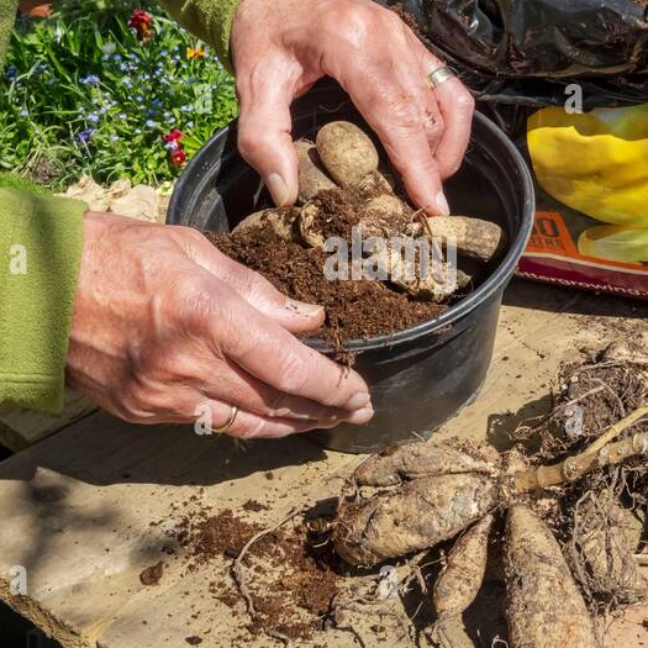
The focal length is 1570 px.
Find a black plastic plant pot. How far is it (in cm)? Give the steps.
Pixel: (423, 348)
Edge pixels: (231, 130), (485, 370)
Apparent span = sqrt((485 - 231)^2 + (370 - 130)^2) = 349 px
Actual span ≈ 18.2 cm
Depth = focal length * actual span / apparent span = 1570 * 18.2 / 349 = 81.9 cm
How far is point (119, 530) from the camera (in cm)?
77.1
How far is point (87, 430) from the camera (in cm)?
85.1
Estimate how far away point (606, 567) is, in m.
0.714
